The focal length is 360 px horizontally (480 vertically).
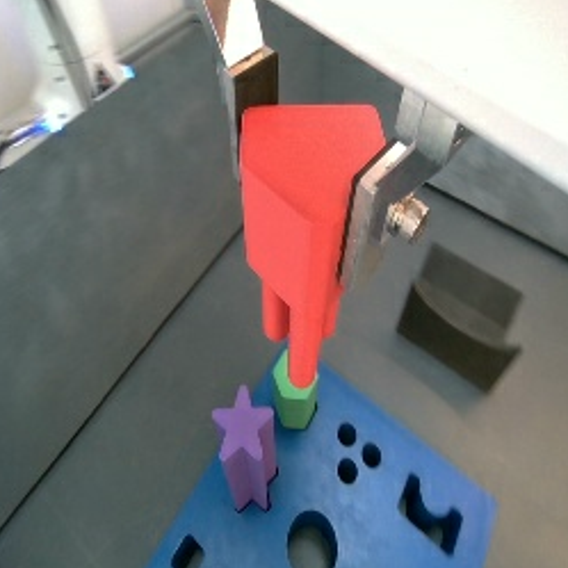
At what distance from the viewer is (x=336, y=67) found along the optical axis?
0.646 meters

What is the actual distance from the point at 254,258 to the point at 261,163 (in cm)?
3.6

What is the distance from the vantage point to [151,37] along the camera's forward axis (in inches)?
35.04

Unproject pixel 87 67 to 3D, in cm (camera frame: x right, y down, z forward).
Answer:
(-33.4, -27.7, 59.8)

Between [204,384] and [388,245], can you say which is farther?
[388,245]

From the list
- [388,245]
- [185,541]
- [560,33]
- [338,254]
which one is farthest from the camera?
[388,245]

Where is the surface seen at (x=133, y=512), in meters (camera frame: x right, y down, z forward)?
(-0.154, 0.175, 0.359)

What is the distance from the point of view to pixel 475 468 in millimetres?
382

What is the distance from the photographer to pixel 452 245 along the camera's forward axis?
53.6 centimetres

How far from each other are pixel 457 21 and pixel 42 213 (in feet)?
1.391

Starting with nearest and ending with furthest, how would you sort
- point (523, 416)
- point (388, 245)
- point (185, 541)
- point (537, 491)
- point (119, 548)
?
1. point (185, 541)
2. point (119, 548)
3. point (537, 491)
4. point (523, 416)
5. point (388, 245)

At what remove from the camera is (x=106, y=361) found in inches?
16.31

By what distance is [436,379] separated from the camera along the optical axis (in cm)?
43.1

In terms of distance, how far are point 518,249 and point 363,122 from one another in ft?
1.642

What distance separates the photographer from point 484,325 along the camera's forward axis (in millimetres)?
460

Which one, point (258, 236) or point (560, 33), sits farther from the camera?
point (258, 236)

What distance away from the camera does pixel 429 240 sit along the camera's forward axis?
54.0 cm

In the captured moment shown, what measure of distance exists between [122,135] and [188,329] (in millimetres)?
199

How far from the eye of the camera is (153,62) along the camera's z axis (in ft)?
1.539

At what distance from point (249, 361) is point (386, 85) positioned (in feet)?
1.400

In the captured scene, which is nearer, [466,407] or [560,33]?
[560,33]

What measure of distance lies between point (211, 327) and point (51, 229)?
0.199 m

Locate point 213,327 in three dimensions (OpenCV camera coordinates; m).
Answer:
(-0.092, 0.042, 0.466)
